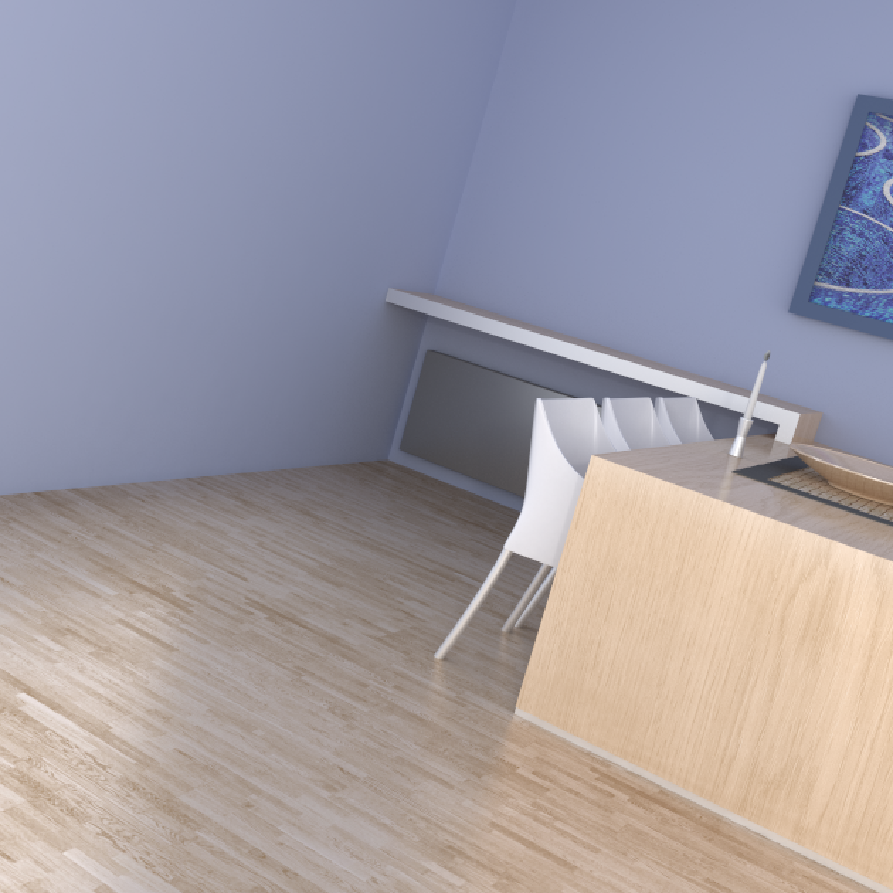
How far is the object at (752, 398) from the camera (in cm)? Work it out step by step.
Opposite edges: (769, 354), (734, 456)
True span ≈ 34.1 cm
Apparent span = √((769 - 734)² + (456 - 354)²) = 108 px
Focal length ≈ 1260 px
Depth = focal length × true span / apparent span = 1260 × 34.1 / 108 = 397.8 cm
